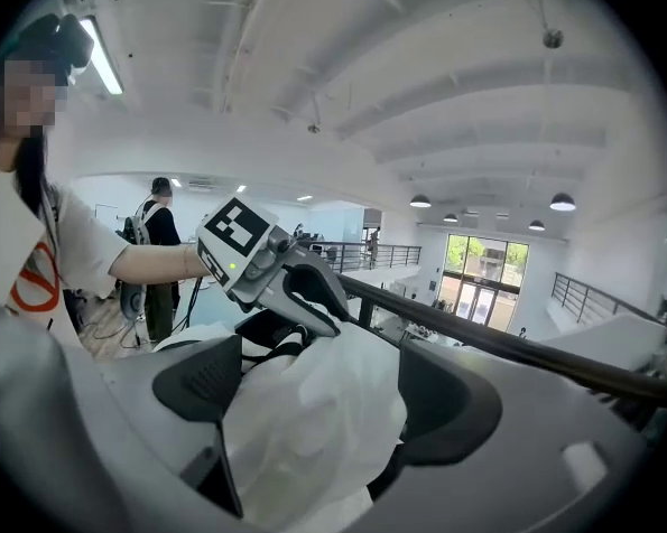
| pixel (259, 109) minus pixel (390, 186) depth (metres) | -2.8 |
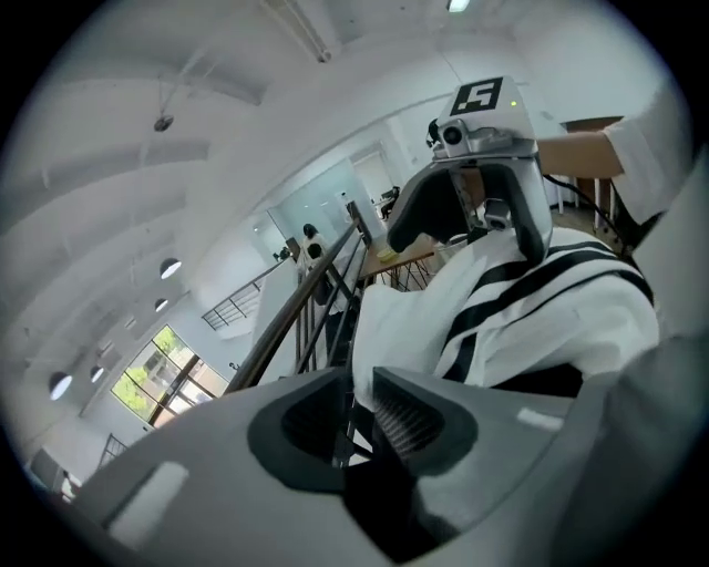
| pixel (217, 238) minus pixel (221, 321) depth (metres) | -2.2 |
